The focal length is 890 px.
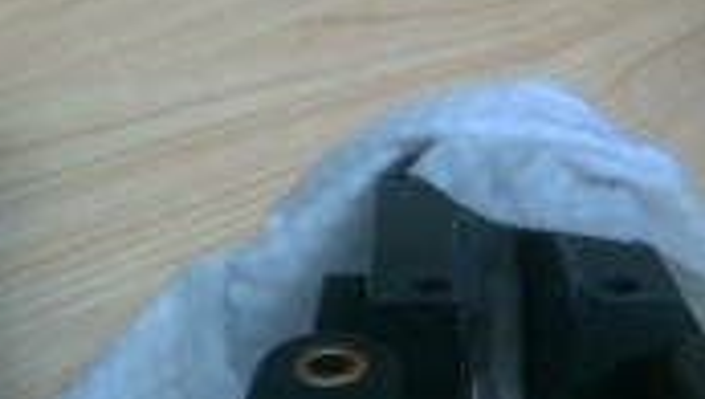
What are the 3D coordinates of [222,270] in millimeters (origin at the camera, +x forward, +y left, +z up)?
(147, 21, -12)

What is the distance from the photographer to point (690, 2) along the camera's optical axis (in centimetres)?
21.4

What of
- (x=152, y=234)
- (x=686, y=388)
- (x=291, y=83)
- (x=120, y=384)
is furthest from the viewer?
(x=291, y=83)

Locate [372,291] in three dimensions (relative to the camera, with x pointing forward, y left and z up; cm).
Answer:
(7.8, -0.2, -0.8)

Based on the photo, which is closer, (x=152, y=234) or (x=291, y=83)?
(x=152, y=234)

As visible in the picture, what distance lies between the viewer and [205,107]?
0.185 meters

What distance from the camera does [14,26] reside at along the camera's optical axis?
19.6cm

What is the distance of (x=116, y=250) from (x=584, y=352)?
0.110m

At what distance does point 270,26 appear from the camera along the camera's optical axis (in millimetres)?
200

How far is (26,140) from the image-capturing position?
0.582ft

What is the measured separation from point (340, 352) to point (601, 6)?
16.3 cm

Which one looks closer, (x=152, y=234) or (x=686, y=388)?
(x=686, y=388)

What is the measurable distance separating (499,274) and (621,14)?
0.134 meters

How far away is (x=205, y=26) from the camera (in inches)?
7.84

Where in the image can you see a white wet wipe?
(519,148)

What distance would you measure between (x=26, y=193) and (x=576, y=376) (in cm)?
12.7

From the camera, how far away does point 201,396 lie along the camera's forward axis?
134mm

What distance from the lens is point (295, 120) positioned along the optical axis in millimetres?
185
